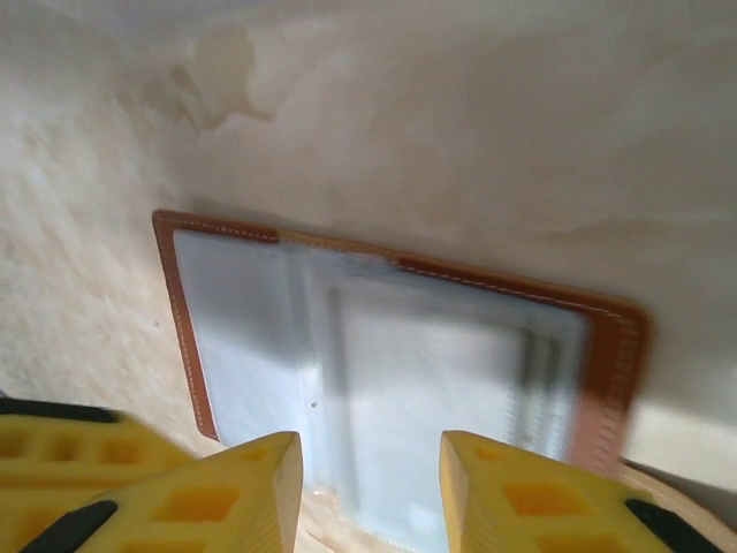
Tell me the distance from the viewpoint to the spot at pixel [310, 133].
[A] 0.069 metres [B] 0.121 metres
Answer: [B] 0.121 metres
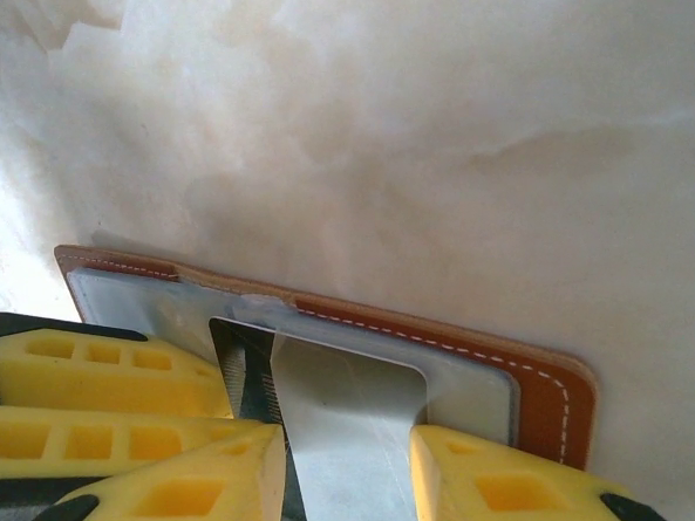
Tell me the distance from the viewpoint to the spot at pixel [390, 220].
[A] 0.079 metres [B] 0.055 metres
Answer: [A] 0.079 metres
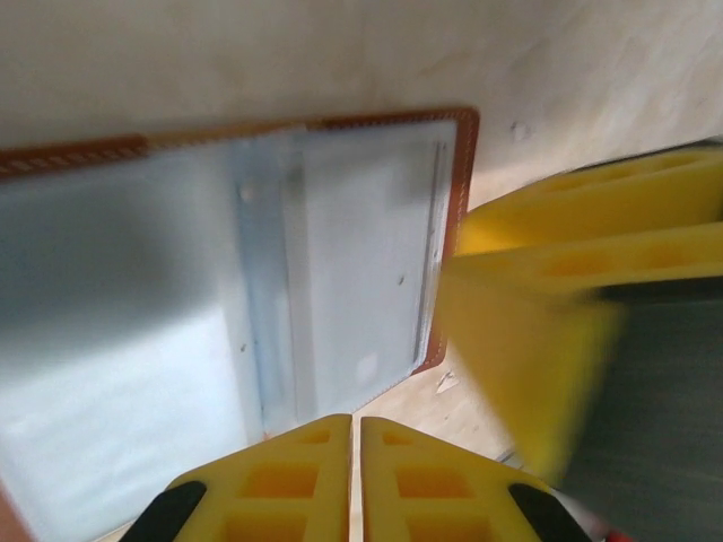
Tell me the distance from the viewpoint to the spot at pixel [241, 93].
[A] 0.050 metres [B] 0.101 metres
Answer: [B] 0.101 metres
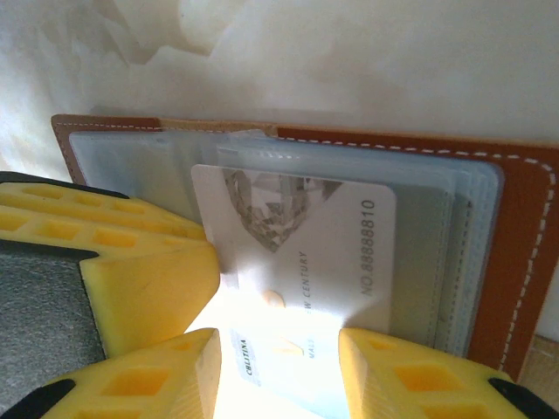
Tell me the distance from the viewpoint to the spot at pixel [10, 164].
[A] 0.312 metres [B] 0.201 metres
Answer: [B] 0.201 metres
